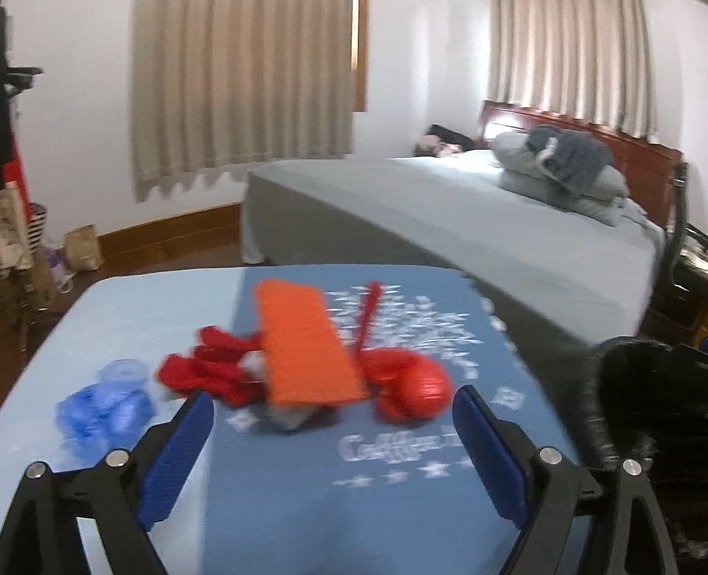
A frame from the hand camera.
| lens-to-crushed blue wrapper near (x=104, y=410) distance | 7.3 inches |
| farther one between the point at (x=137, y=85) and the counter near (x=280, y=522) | The point at (x=137, y=85) |
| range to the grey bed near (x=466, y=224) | 34.0 inches |
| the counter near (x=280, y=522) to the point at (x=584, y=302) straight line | 25.0 inches |
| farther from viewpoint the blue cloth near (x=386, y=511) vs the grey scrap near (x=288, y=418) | The grey scrap |
